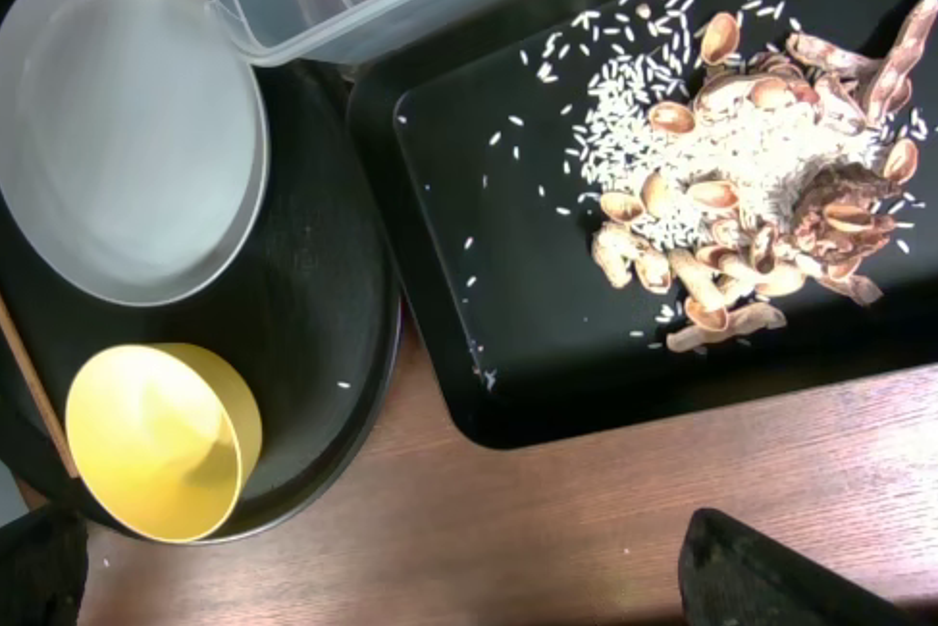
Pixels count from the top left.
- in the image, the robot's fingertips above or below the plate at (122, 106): below
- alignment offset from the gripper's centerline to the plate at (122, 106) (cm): left 15.0, up 2.8
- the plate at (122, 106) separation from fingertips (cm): 33.7
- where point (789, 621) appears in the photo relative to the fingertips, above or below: below
